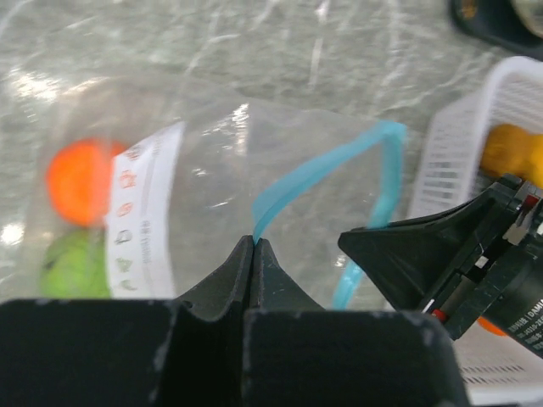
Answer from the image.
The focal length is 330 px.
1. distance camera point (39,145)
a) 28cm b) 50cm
a
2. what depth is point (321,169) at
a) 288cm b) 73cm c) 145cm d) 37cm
d
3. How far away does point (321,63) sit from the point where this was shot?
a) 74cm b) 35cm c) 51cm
b
